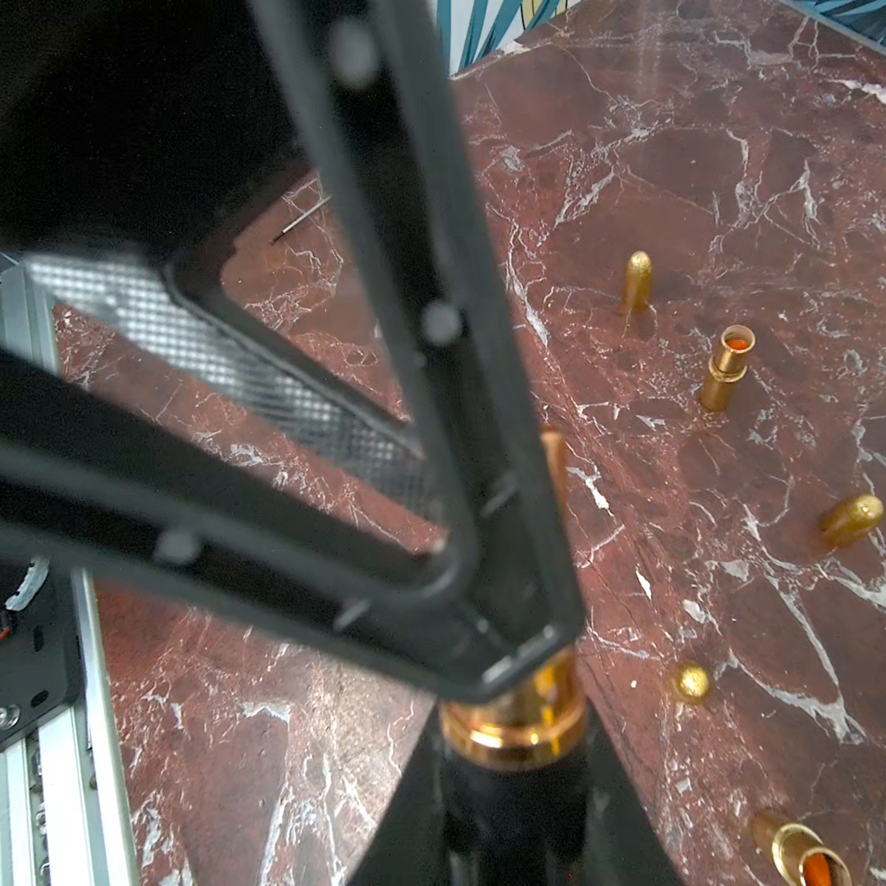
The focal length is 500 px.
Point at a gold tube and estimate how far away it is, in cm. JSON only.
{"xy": [735, 342], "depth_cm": 26.4}
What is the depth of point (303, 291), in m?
0.408
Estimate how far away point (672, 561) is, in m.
0.276
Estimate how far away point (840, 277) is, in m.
0.332
